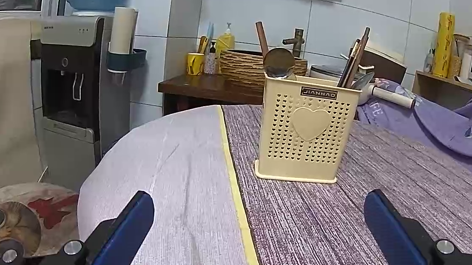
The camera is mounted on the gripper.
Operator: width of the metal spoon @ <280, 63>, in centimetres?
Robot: It's about 4.6cm across.
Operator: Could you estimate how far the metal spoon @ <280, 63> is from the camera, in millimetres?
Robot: 374mm or so.
